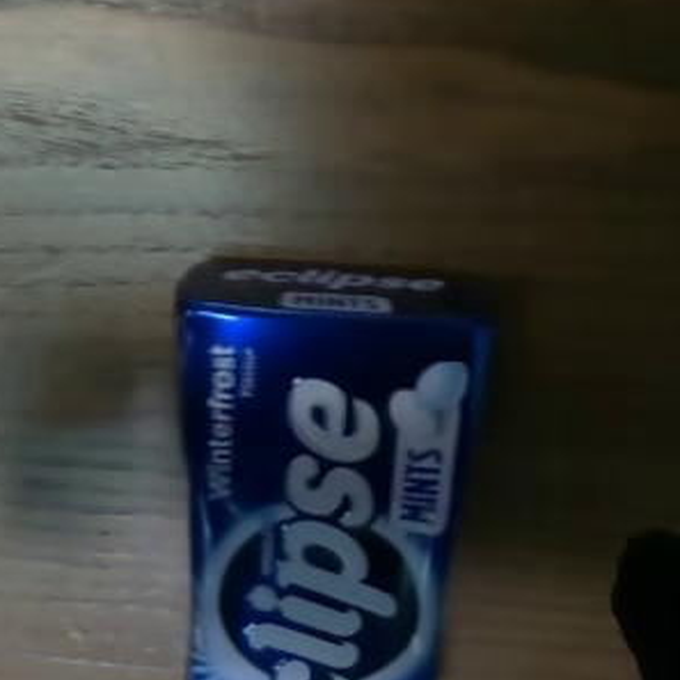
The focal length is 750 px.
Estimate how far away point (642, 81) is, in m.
0.103
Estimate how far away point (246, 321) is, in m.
0.091
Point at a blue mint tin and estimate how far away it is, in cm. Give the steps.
Pixel: (333, 349)
Opposite edges: (191, 480), (463, 480)
Apparent span = 463 - 191 = 272 px
Actual span ~ 3.4 cm
Distance from the camera = focal length * actual span / apparent span = 750 * 3.4 / 272 = 9.4 cm
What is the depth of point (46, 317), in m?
0.116
